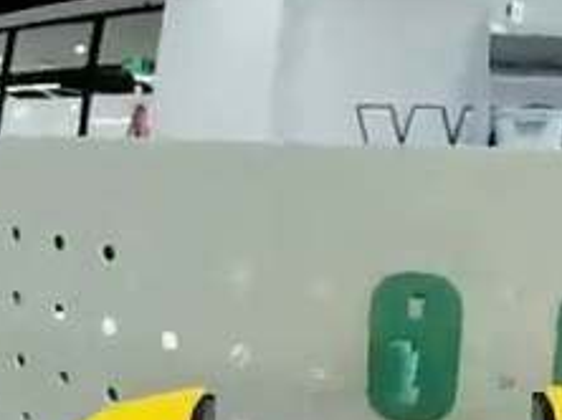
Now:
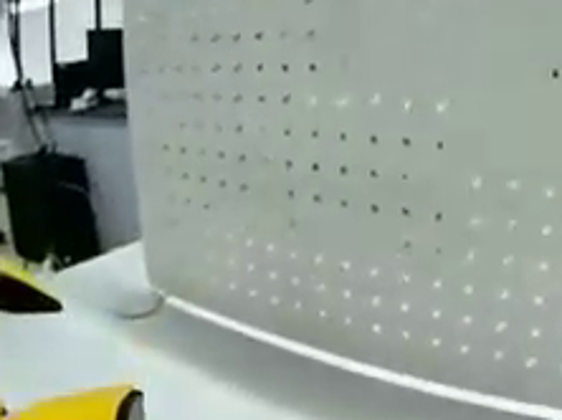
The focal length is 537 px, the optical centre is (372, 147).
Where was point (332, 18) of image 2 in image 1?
out of view
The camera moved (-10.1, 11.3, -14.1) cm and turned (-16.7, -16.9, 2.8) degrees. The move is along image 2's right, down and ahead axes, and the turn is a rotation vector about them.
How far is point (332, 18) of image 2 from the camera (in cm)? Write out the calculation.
Same point in image 1: out of view, so can't triangulate
Depth by eye ≈ 38.3 cm
